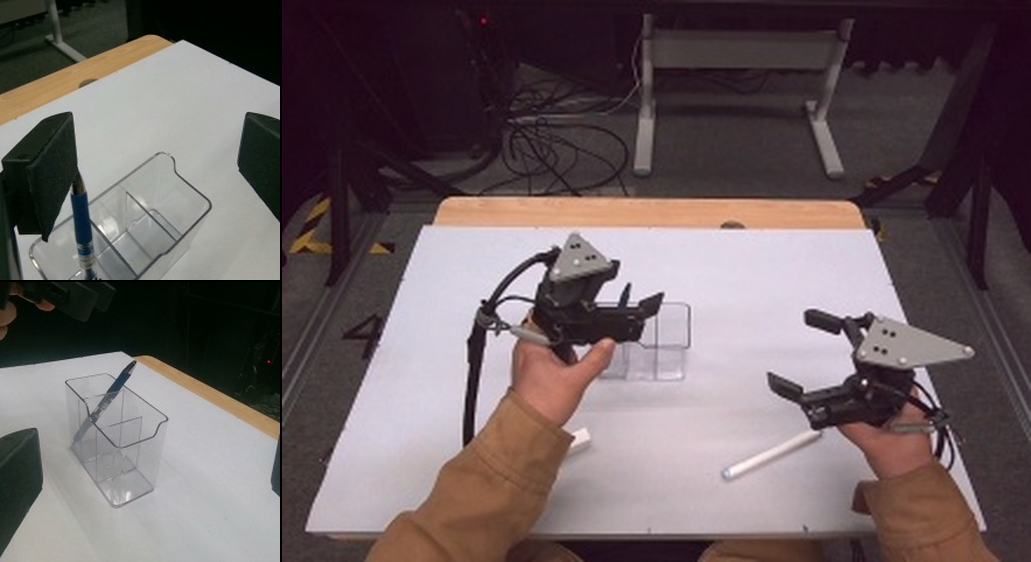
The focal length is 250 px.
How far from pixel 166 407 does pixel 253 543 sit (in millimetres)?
278

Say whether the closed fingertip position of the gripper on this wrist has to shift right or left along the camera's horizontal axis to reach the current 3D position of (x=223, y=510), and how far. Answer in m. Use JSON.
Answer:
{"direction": "right", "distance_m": 0.091}

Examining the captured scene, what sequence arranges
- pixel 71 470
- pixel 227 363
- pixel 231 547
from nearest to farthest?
pixel 231 547, pixel 71 470, pixel 227 363

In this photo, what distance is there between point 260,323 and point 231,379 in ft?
1.969

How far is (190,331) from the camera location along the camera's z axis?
1.607 m

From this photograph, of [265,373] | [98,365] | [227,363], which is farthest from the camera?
[265,373]

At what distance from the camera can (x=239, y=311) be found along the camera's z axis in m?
1.261

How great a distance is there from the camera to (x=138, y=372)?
0.619 meters

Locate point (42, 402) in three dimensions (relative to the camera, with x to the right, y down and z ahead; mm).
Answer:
(-177, -35, 453)

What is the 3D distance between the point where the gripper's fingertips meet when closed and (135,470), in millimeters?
155

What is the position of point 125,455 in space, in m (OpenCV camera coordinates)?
(-0.014, 0.031, 0.238)

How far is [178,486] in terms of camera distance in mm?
316

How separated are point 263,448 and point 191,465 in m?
0.133

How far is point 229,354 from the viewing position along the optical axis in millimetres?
1626

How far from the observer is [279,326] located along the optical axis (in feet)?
6.535

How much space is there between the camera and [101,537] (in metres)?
0.247

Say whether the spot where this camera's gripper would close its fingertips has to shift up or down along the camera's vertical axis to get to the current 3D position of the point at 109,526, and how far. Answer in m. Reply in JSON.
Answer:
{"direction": "down", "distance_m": 0.101}

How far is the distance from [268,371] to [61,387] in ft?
6.799

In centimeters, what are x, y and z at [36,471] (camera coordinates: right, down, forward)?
(-3.5, 1.7, 8.3)

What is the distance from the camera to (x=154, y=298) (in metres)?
1.306

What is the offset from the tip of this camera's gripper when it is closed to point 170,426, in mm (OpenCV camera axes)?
(48, 0, 319)

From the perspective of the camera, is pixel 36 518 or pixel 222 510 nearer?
pixel 36 518

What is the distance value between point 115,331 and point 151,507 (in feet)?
3.372

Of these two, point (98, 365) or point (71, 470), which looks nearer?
point (71, 470)

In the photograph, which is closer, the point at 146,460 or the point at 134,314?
the point at 146,460

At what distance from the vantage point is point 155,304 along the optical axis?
1.329 meters

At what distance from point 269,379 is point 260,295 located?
903mm
